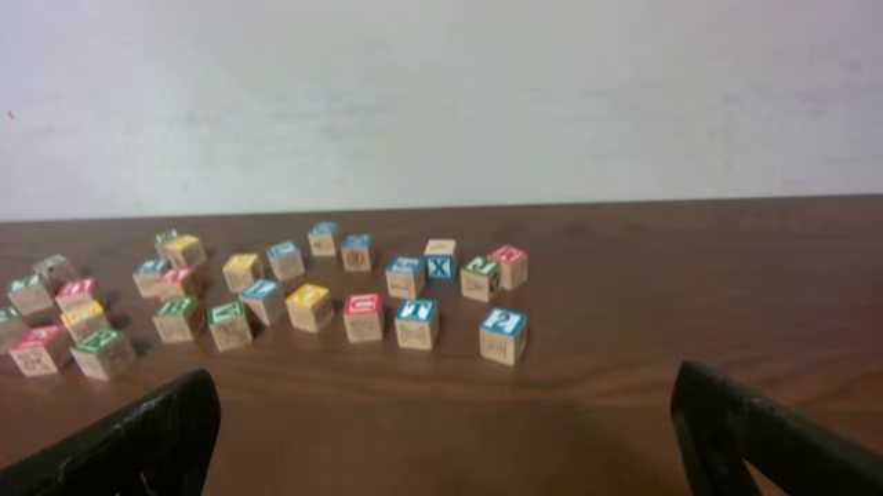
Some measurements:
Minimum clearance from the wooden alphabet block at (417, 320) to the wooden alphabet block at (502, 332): 4.0 centimeters
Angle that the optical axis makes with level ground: 29 deg
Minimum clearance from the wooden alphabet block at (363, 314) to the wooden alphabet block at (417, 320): 1.6 centimeters
